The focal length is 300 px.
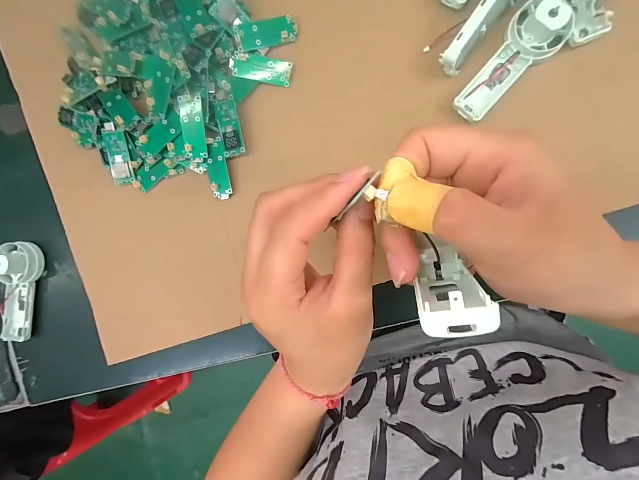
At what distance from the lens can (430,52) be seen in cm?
23.8

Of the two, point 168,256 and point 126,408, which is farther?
point 126,408

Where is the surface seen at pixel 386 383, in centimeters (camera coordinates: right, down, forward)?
(5.0, 10.7, 22.7)

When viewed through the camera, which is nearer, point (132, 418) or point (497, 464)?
point (497, 464)

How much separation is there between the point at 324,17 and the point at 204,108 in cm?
12.3

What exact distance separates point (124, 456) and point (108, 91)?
5.079 ft

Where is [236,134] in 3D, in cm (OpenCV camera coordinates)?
(-6.9, -8.8, 25.4)

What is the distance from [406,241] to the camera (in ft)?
0.43

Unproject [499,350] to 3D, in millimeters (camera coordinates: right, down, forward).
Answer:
(141, 86, 238)

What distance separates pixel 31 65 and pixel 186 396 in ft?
3.50

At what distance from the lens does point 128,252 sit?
344mm

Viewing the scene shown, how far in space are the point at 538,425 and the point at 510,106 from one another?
8.89 inches

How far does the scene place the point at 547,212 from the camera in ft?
0.36

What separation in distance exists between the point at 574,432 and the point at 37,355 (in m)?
0.43

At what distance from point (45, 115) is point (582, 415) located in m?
0.47

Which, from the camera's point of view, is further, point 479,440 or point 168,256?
point 168,256

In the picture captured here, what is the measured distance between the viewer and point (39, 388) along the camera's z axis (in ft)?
0.99

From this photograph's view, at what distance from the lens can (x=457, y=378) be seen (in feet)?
0.72

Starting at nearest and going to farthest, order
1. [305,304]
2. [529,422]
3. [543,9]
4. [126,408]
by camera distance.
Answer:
1. [305,304]
2. [529,422]
3. [543,9]
4. [126,408]

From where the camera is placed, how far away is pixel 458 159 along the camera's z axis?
0.12 metres

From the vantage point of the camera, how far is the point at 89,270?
11.57 inches

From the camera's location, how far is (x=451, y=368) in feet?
0.75

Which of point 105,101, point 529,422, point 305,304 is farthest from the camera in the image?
point 105,101
